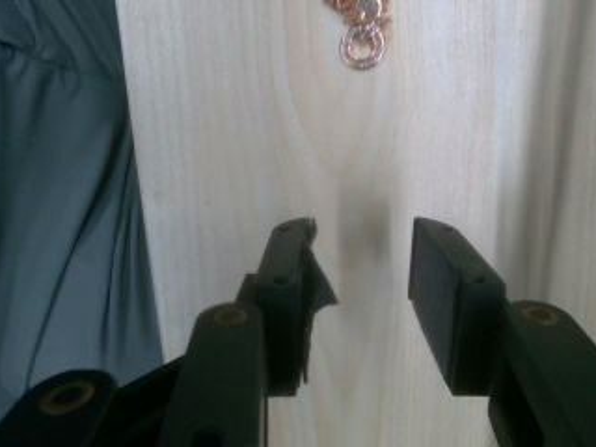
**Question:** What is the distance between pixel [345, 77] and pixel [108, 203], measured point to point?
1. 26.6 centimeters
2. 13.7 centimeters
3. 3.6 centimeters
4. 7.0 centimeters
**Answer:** 2

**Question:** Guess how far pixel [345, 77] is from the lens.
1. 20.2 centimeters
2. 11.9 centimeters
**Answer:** 2

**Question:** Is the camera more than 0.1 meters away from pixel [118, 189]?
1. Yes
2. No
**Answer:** 1

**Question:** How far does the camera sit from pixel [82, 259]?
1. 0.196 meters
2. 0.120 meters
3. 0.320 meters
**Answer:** 1

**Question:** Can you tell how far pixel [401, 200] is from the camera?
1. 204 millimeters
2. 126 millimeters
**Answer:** 2

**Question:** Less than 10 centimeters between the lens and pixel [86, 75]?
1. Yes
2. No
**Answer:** 2

